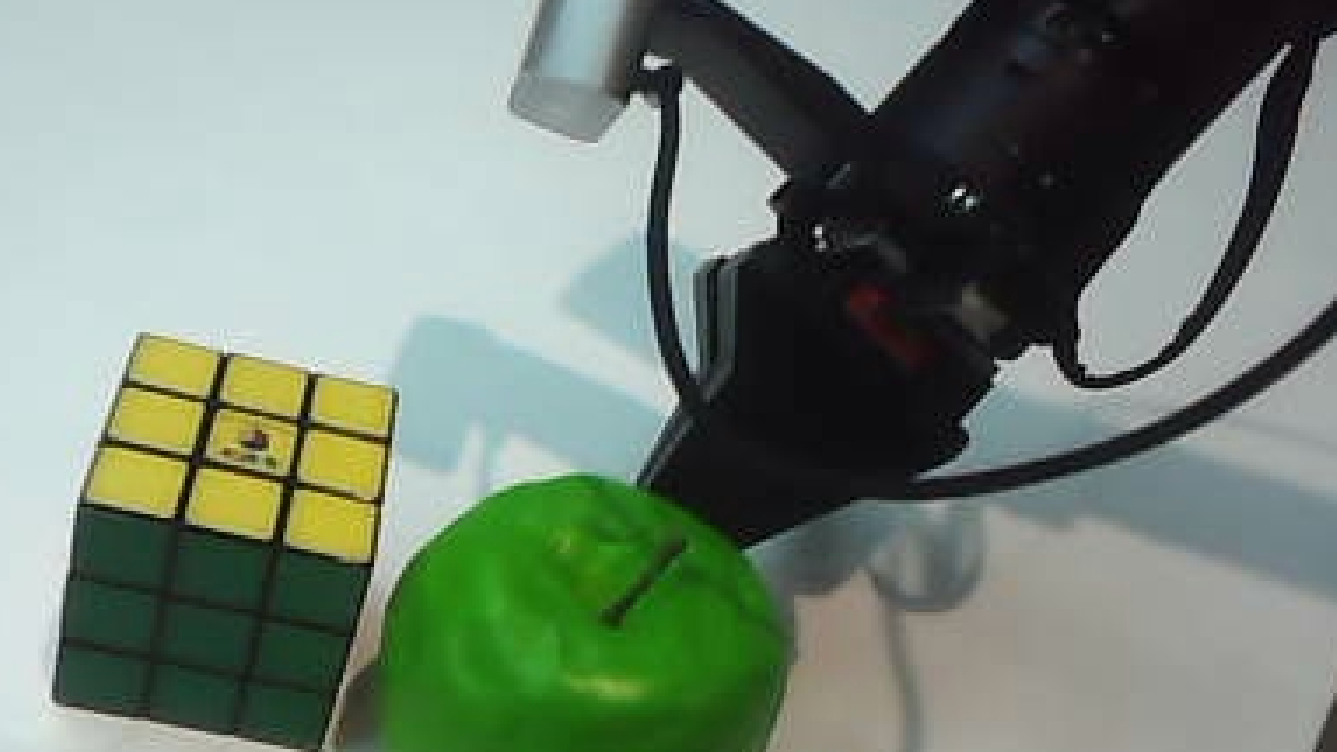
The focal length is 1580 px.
**For a narrow frame that holds only half the photo, right or left, which half should go in so the cube near column 229, row 505 is excluded?**
right

**In a top-bottom mirrored copy of this photo, which side shows the cube near column 229, row 505, right or left?**
left

